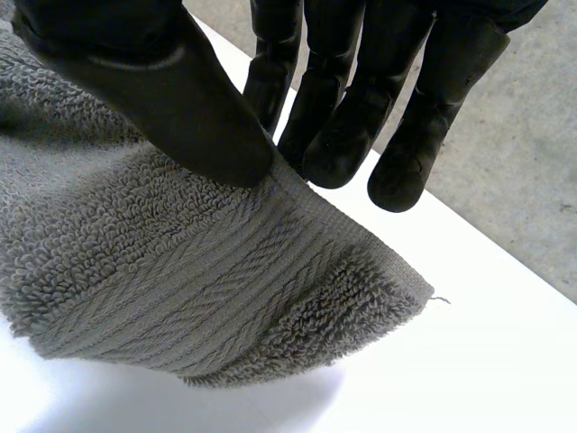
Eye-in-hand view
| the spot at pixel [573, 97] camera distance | 497 mm |
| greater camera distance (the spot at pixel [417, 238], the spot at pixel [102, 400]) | the spot at pixel [417, 238] |
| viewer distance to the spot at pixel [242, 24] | 743 mm |
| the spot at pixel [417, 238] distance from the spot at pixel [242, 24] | 566 mm |
